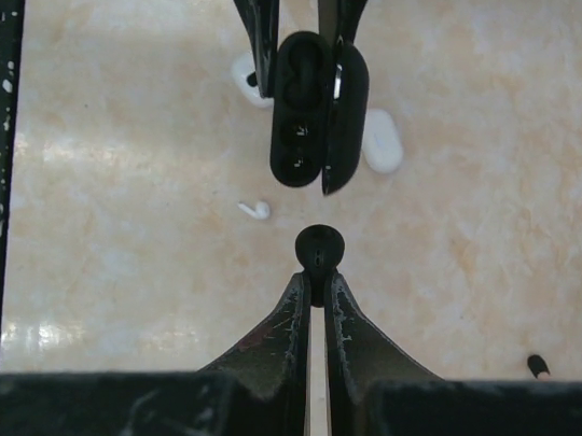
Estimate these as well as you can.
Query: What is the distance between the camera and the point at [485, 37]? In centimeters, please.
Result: 49.9 cm
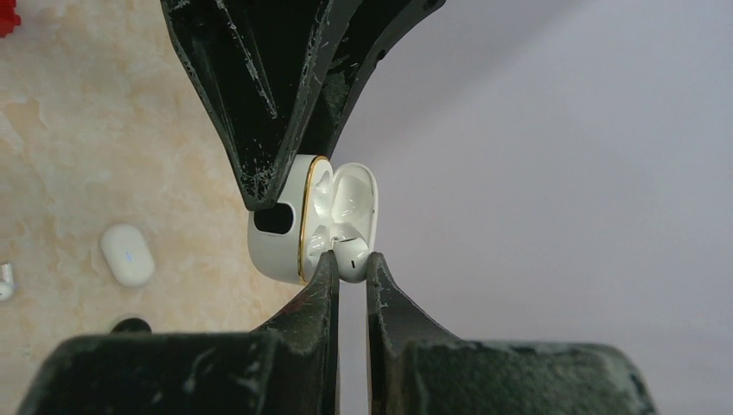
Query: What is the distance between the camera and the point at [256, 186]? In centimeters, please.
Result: 14.5 cm
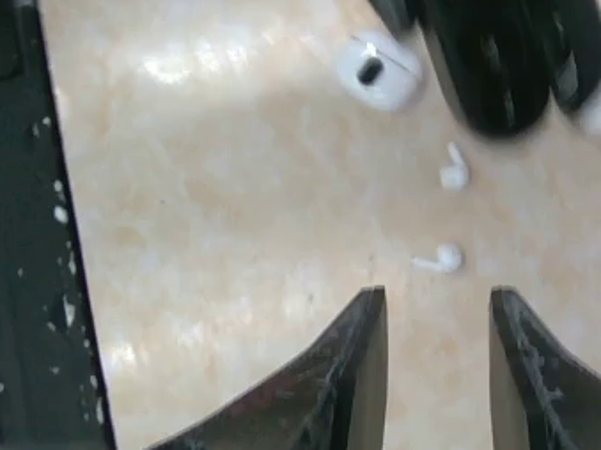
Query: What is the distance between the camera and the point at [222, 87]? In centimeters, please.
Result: 52.0 cm
